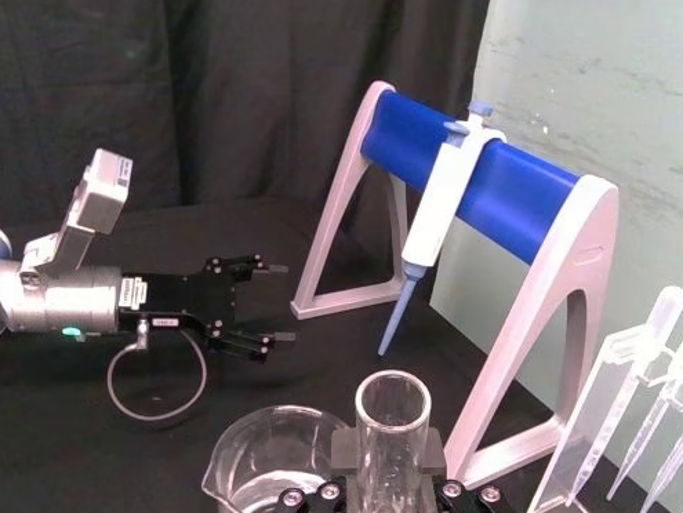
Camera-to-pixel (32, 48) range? The camera is 0.693 m from pixel (32, 48).
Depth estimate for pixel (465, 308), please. It's about 1.091 m away.
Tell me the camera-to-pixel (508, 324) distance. Its depth is about 0.395 m.
